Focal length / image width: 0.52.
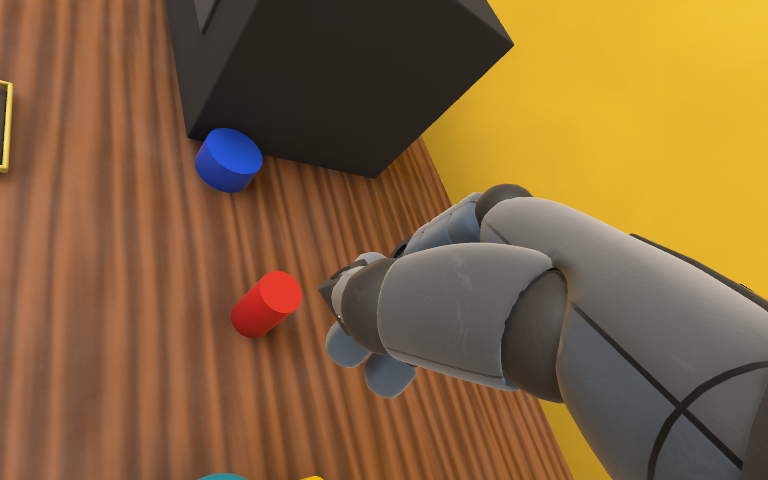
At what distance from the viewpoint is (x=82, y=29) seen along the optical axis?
0.37 m

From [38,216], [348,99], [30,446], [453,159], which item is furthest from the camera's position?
[453,159]

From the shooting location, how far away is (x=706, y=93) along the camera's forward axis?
2.204 feet

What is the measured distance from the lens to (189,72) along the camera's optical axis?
0.39m

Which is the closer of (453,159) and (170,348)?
(170,348)

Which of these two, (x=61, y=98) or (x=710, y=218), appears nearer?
(x=61, y=98)

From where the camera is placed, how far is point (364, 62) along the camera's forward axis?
37.1 centimetres

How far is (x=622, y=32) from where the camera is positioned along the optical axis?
76.8cm

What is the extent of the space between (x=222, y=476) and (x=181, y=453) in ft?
0.31

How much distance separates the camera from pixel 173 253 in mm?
321

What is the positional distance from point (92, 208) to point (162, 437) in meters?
0.17

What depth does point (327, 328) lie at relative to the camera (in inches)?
14.92

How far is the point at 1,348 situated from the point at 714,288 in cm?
31.6

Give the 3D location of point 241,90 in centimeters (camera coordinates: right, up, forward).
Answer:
(-12.3, 12.9, 35.7)

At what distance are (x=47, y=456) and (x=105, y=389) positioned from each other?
4.1 cm

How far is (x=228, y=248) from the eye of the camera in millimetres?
355

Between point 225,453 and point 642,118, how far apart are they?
81.4cm

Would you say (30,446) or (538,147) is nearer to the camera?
(30,446)

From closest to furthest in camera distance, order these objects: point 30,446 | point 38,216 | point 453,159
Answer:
1. point 30,446
2. point 38,216
3. point 453,159

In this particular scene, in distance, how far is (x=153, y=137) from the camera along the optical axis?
36.3 centimetres

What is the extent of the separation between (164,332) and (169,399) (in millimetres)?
46

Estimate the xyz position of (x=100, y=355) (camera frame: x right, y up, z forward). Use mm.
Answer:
(-177, -72, 258)

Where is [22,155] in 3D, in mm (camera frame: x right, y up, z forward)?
(-252, 59, 288)
